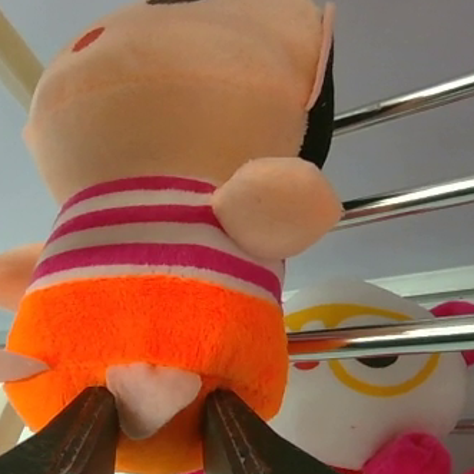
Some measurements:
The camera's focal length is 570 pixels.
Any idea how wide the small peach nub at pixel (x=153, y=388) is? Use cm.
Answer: 1.7 cm.
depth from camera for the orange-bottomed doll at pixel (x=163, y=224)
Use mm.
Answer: 144 mm.
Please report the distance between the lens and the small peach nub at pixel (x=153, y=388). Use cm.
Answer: 12.8 cm.
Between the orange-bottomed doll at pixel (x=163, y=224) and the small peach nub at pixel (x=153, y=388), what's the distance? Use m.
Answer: 0.043 m.
